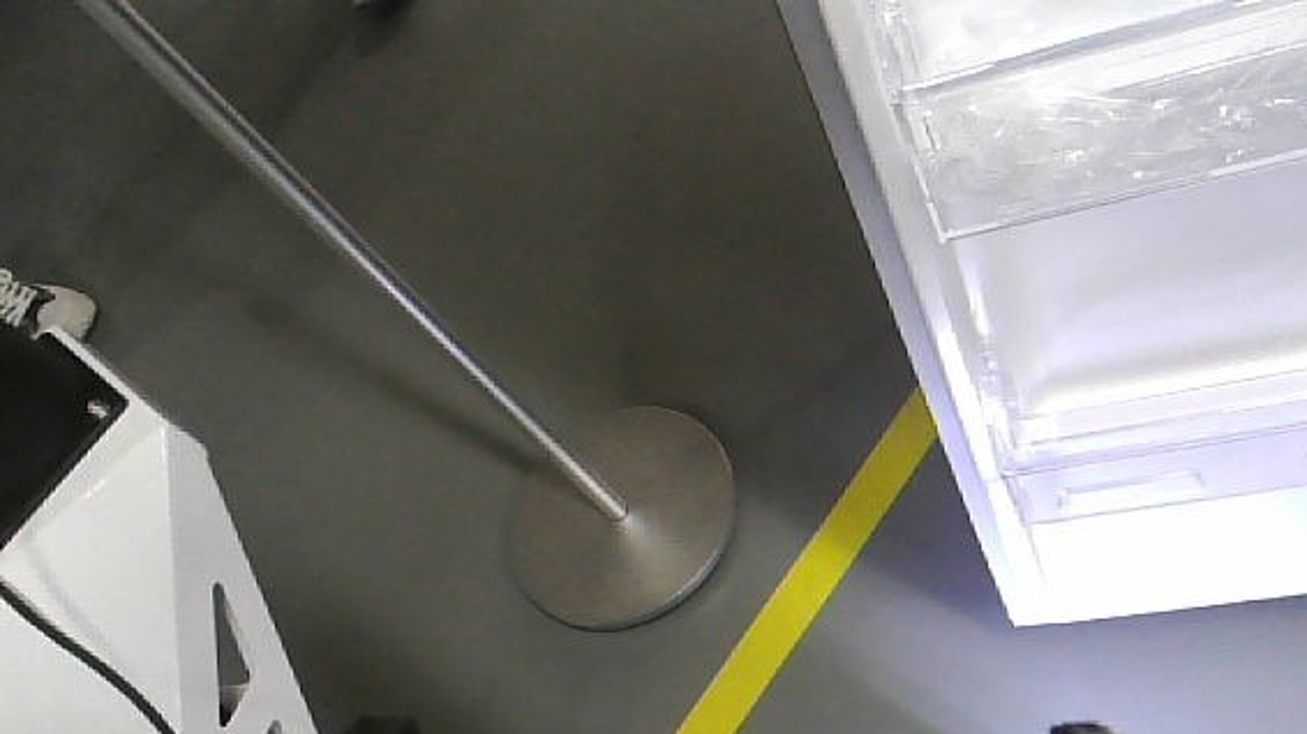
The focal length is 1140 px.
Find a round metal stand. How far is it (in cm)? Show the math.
Position in the image: (603, 575)
Edges: (530, 594), (724, 450)
Size in pixels = sqrt((724 - 530)^2 + (594 - 450)^2) = 242 px
True size ≈ 28.7 cm
Distance from the camera = focal length * true size / size in pixels = 1140 * 28.7 / 242 = 135.2 cm
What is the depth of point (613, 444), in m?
1.391
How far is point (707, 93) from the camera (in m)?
1.639
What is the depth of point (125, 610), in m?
0.475
